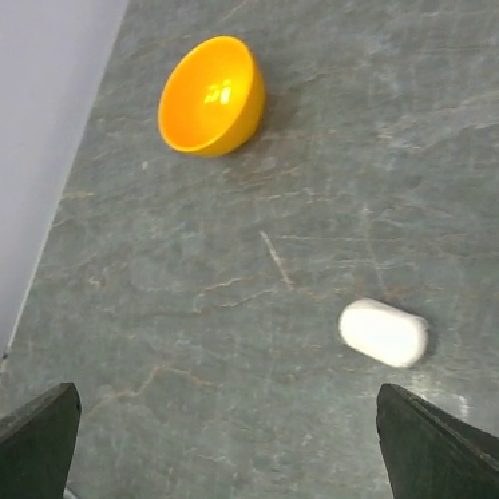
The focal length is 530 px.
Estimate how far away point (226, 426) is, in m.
0.47
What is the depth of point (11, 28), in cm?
66.6
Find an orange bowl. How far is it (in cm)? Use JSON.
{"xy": [212, 101], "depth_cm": 52.0}
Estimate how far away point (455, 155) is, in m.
0.39
